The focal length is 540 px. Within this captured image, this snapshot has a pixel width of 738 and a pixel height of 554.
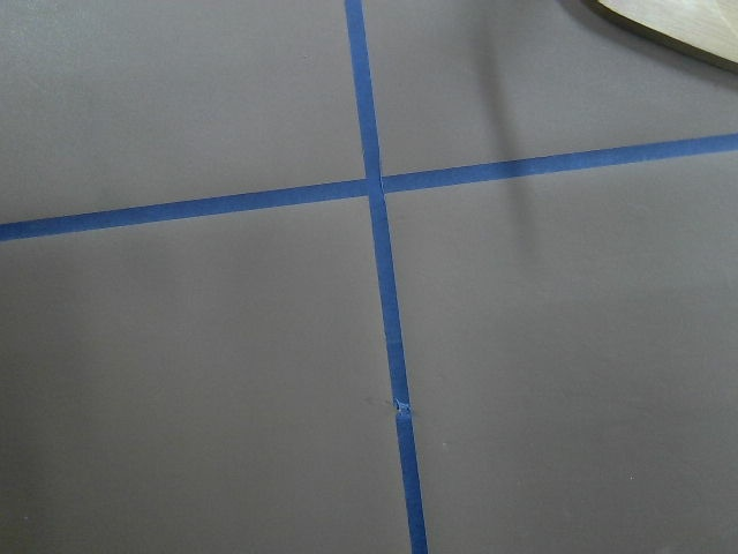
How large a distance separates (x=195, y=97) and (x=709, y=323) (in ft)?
1.08

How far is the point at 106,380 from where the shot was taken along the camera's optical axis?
0.32 meters

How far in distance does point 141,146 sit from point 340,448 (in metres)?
0.21

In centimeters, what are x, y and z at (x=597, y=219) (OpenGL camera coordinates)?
(13.4, 3.5, -31.5)

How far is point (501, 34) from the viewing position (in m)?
0.31

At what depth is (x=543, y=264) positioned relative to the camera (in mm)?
316

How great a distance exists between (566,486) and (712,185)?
0.20m

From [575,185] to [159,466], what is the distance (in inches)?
11.69

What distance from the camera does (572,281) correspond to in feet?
1.04

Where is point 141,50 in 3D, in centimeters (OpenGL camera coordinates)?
(-13.1, 13.2, -30.7)

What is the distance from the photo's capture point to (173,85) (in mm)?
308

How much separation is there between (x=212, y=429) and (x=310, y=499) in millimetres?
72

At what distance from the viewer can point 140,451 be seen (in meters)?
0.32

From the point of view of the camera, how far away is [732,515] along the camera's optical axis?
0.32 meters

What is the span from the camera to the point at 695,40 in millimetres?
299

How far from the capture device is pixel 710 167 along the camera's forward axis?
0.31 meters

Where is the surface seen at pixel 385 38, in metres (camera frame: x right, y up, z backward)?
(0.009, 0.139, -0.308)

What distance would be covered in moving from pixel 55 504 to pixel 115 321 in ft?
0.38
